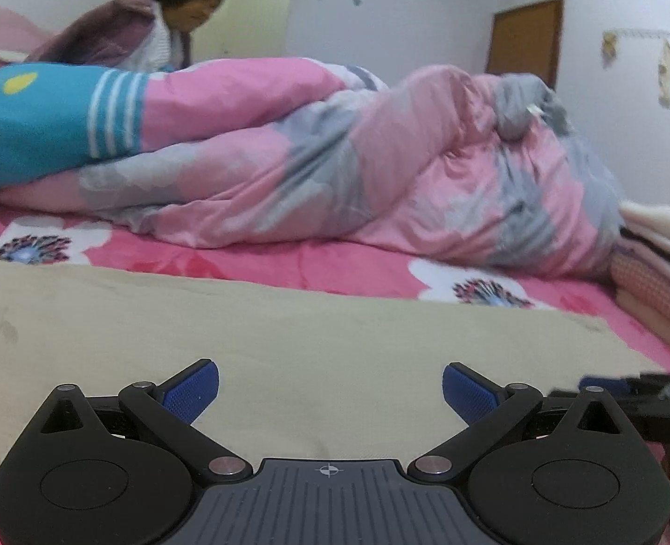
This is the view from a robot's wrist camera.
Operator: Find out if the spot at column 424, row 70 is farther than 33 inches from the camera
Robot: no
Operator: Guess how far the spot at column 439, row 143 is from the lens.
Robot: 21 inches
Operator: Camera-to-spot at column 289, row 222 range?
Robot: 16 inches
